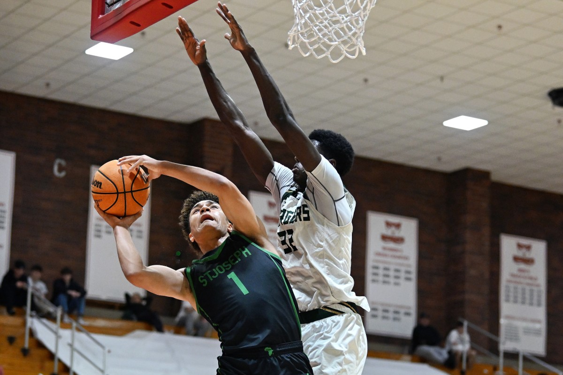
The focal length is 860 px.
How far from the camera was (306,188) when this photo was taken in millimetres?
5191

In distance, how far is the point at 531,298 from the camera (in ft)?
70.7

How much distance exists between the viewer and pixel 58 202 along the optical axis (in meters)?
17.6

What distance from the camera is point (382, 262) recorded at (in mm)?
20250

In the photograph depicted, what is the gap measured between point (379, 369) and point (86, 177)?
7.19 meters

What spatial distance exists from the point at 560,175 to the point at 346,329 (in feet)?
56.8

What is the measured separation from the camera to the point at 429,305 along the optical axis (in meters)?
20.7

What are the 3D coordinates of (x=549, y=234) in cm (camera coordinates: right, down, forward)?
(701, 122, 2245)

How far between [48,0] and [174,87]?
150 inches

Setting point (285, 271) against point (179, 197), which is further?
point (179, 197)

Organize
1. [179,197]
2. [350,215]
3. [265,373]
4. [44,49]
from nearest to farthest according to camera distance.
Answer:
[265,373]
[350,215]
[44,49]
[179,197]

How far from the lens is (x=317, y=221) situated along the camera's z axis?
5.13 m

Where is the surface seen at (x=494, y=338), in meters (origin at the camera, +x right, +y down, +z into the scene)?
(4.55, 3.22, 18.30)

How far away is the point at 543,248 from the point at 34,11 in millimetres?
14265

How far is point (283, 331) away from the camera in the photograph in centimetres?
441

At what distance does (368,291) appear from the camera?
65.5 ft

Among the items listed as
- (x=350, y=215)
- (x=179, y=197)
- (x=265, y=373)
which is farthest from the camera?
(x=179, y=197)

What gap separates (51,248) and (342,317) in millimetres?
13166

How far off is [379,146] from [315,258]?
584 inches

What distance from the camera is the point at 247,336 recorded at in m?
4.39

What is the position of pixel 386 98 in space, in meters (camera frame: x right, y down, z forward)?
(2.03, -1.73, 16.64)

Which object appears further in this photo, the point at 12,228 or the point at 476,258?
the point at 476,258

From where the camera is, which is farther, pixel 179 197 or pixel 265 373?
pixel 179 197
